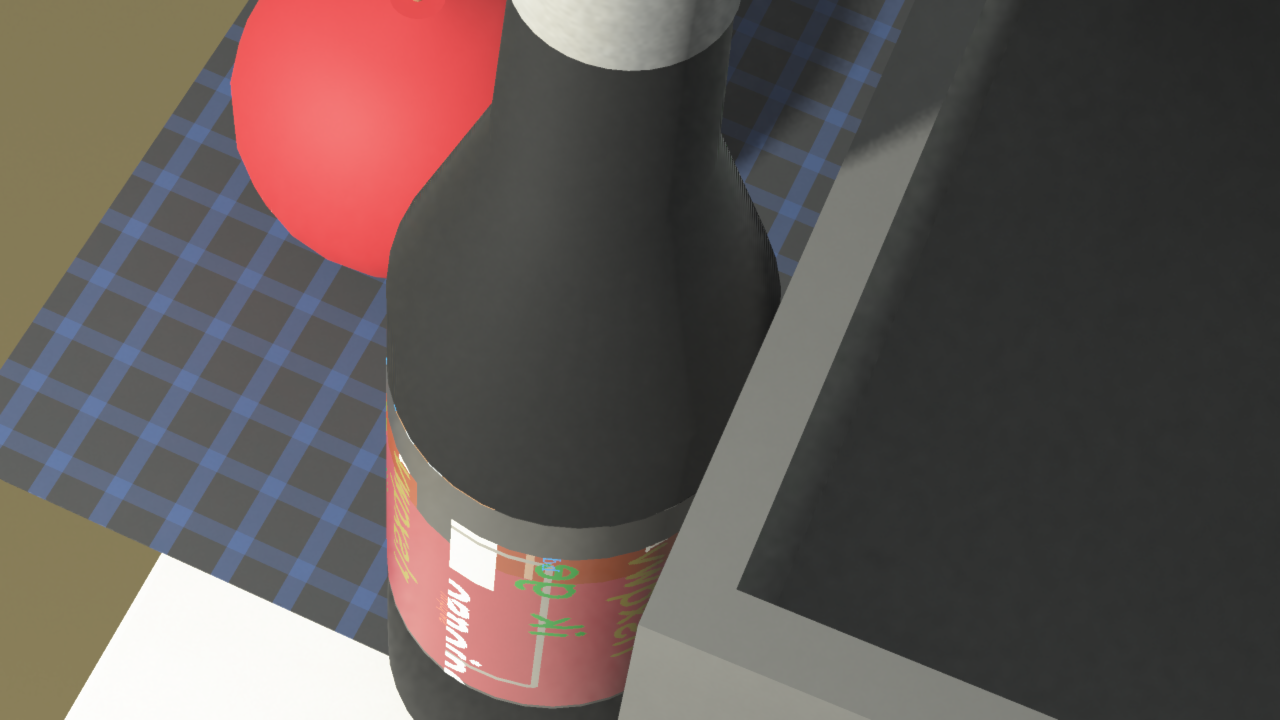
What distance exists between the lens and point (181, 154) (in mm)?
553

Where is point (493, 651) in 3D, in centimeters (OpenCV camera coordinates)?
(-2.5, 5.0, 43.7)

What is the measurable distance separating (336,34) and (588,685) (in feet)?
0.450

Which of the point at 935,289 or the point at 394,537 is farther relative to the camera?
the point at 935,289

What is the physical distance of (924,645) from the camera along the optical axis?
0.508m

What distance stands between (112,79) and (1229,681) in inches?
45.96

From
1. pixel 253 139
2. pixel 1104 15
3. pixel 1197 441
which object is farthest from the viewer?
pixel 1104 15

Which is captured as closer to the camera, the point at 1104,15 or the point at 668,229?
the point at 668,229

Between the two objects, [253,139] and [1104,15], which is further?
[1104,15]

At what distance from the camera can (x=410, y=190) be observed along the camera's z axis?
1.614 ft

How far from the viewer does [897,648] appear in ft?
1.664

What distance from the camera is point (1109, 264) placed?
1.826 ft

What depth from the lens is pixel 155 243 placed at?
0.541 m

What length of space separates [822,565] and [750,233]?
160mm

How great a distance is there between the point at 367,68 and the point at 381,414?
7.8cm

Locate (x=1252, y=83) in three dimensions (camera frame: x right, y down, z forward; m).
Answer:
(0.141, -0.064, 0.584)

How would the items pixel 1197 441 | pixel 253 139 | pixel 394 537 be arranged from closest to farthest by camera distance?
1. pixel 394 537
2. pixel 253 139
3. pixel 1197 441

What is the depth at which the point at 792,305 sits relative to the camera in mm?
349

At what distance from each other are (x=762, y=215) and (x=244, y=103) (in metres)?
0.120

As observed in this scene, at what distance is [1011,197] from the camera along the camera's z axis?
56.3cm

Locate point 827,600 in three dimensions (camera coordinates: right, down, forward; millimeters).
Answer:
(38, 49, 511)

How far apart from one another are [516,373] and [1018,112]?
0.244 meters

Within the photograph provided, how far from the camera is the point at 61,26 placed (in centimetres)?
157.9
